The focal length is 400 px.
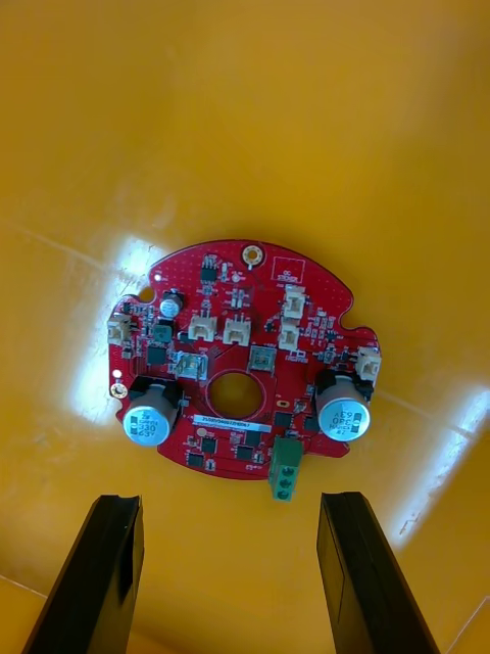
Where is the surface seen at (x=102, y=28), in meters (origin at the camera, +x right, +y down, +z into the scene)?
(-0.043, -0.094, 0.129)

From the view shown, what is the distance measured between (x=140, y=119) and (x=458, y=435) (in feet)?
0.522

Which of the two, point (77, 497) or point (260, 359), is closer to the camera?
point (260, 359)

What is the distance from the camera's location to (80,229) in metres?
0.143

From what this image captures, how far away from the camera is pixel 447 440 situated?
147mm

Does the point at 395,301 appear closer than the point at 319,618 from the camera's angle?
Yes

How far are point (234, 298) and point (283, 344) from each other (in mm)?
21

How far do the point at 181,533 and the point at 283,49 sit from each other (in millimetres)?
183

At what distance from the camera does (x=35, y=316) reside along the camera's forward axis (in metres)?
0.151

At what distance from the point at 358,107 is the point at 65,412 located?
0.501 ft

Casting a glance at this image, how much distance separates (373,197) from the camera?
133mm

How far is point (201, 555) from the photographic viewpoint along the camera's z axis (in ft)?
0.545

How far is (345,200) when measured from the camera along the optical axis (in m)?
0.134

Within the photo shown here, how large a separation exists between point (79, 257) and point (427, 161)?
0.123 m

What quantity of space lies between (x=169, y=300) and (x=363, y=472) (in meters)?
0.099

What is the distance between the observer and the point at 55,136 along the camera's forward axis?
13.7 centimetres

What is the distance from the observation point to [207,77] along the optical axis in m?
0.130

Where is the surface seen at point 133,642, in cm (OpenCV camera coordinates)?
(-4.5, 14.3, 17.4)

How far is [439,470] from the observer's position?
0.490 feet

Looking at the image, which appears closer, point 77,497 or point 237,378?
point 237,378

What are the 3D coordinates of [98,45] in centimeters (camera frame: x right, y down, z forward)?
(-4.5, -8.9, 13.0)
